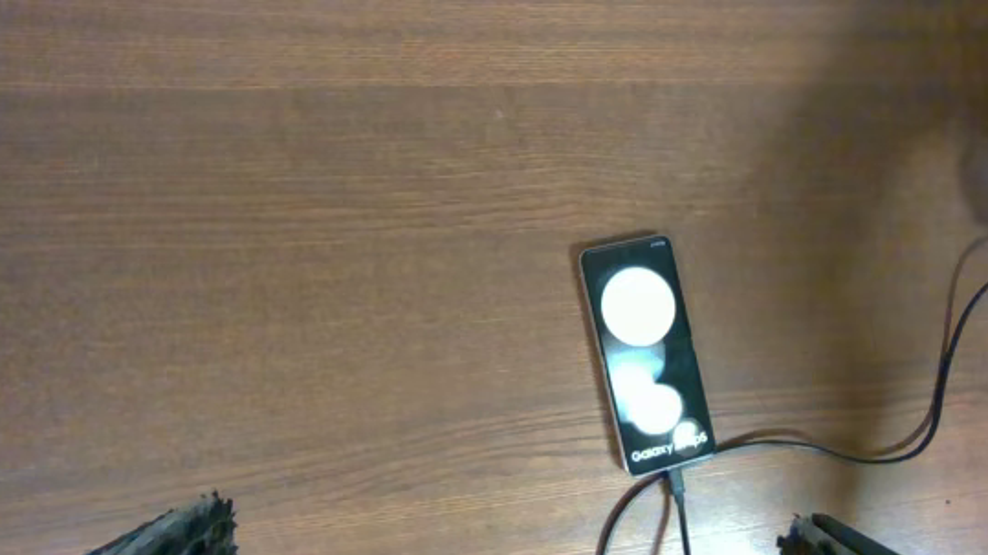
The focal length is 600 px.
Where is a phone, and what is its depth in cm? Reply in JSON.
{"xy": [625, 268], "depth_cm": 42.8}
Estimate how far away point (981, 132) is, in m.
0.51
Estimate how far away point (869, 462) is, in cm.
47.0
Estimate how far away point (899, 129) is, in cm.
49.1
